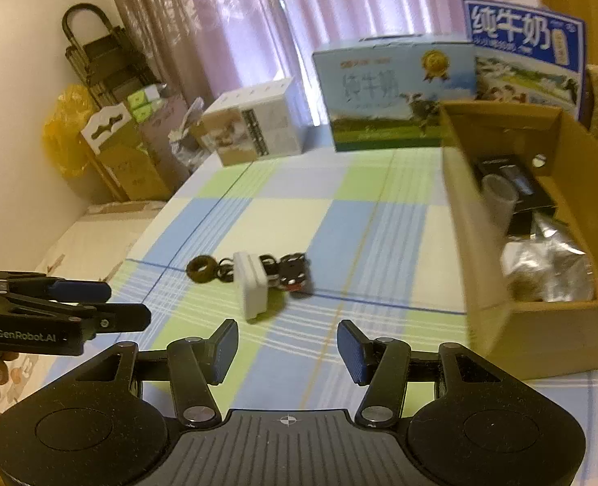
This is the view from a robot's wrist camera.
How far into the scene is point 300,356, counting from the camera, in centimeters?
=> I'd say 30.0 centimeters.
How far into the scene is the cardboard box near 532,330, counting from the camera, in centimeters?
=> I'd say 15.2 centimeters.
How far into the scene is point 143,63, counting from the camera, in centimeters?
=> I'd say 154.6 centimeters.
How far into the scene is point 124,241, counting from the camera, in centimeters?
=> I'd say 108.9 centimeters.
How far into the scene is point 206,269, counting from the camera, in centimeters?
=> I'd say 41.1 centimeters.
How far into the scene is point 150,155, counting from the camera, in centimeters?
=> I'd say 108.9 centimeters.
